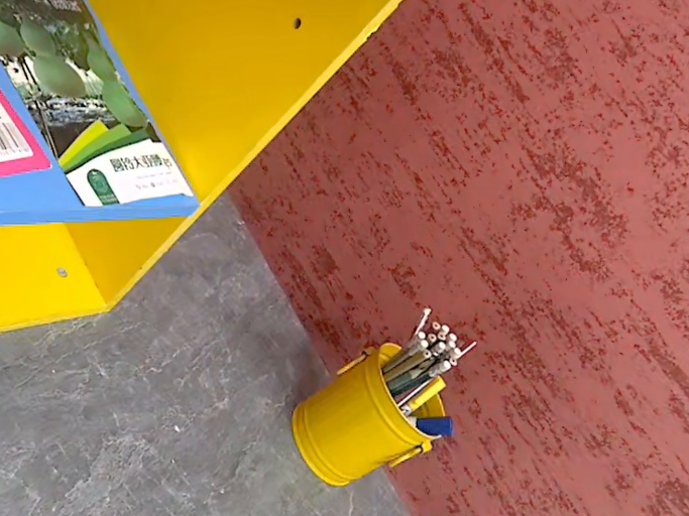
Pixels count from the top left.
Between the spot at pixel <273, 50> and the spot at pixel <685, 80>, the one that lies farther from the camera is the spot at pixel <685, 80>.
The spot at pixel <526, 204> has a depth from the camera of 77.3 centimetres.
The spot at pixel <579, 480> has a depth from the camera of 76.4 centimetres.
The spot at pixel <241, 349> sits 70.0 centimetres from the camera.
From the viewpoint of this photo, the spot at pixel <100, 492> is 46.2 centimetres away.
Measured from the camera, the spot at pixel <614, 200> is 73.9 centimetres away.
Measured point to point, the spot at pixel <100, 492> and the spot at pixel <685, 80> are 60.1 centimetres apart.
